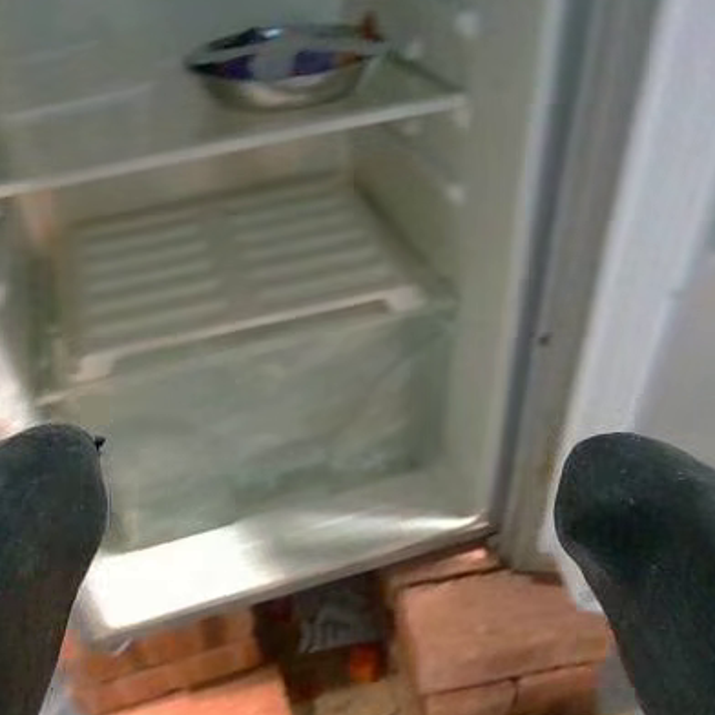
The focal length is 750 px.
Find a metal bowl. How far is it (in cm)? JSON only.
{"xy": [285, 64], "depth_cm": 54.2}
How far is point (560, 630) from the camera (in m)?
0.72
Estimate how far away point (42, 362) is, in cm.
61.3
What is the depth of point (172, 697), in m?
0.82
